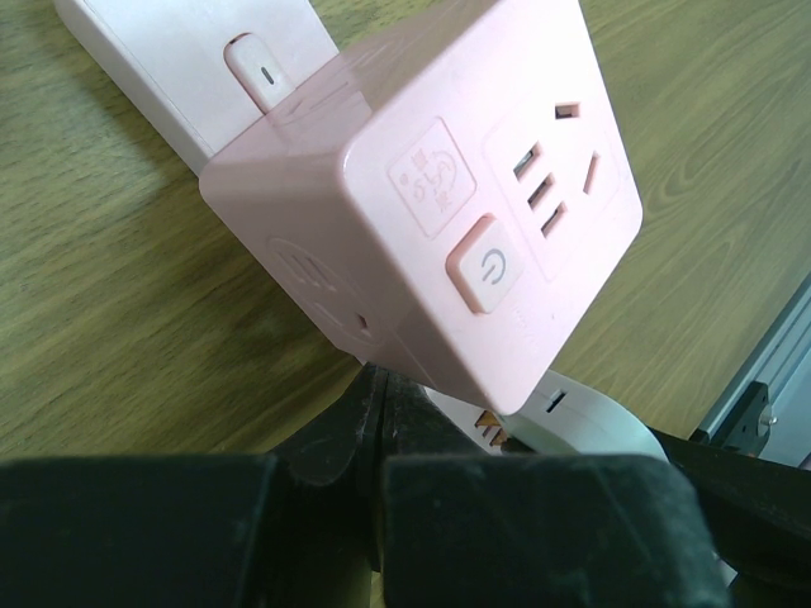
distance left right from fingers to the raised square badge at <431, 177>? Right by 0.9 cm.
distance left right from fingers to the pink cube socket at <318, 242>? Left by 1.1 cm.
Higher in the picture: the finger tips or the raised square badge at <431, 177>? The raised square badge at <431, 177>.
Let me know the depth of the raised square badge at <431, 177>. 7.8 cm.
